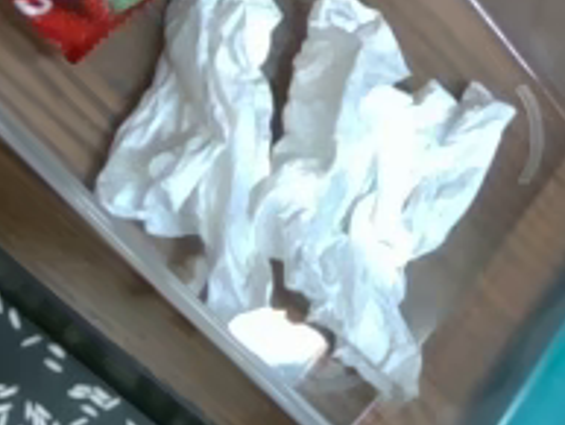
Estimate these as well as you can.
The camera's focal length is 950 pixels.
[request] Tell me the distance from the camera to pixel x=455, y=405. Answer in centimetres.
[reply] 35.9
[request] What distance separates pixel x=329, y=320 from the camera (centimetres)?
[reply] 32.0
[request] Guess how far pixel x=7, y=285 is from the lens. Answer in centimetres.
[reply] 29.6
[request] Pixel x=133, y=206 — depth (centimetres)?
[reply] 30.2
